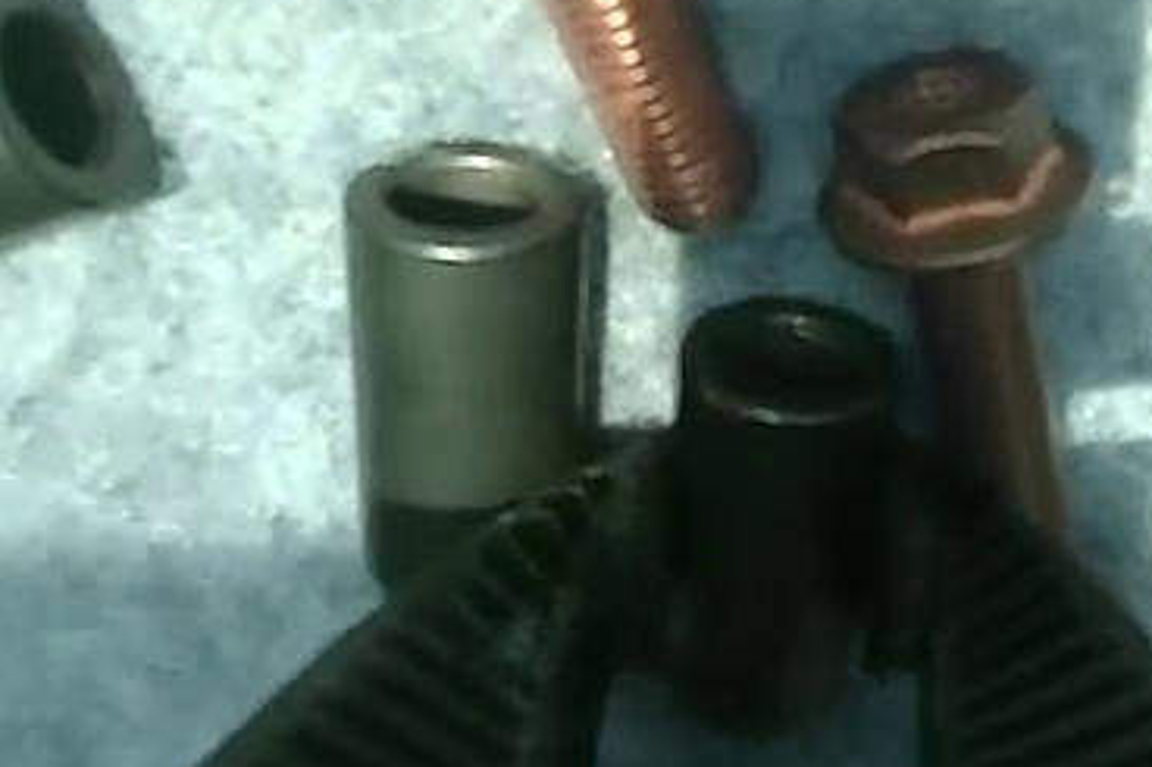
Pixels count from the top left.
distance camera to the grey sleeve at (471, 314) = 4.0 inches
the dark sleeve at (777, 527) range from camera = 4.3 inches
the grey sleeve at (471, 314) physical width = 0.7 inches
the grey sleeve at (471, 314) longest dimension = 1.2 inches
